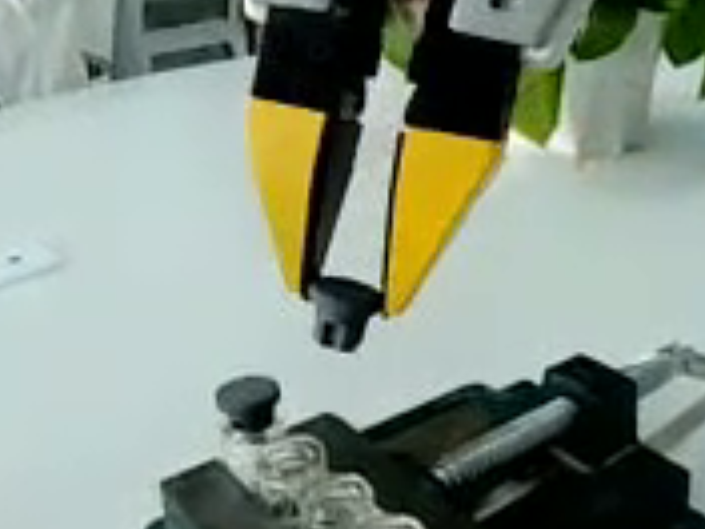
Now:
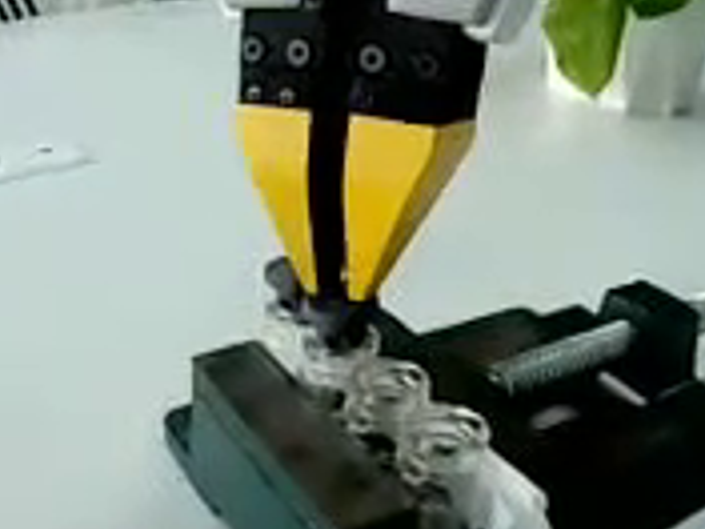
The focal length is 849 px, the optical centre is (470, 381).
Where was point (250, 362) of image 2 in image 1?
[212, 482]
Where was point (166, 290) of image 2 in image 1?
[138, 398]
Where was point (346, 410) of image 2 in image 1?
[299, 525]
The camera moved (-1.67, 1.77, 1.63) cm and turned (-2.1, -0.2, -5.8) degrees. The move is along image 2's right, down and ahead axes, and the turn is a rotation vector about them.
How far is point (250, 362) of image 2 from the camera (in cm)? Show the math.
Same point in image 1: (212, 482)
Lens distortion: too large to triangulate
Depth by eye ≈ 21.5 cm
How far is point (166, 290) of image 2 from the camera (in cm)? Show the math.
Same point in image 1: (138, 398)
Lens distortion: too large to triangulate
Depth by eye ≈ 33.4 cm
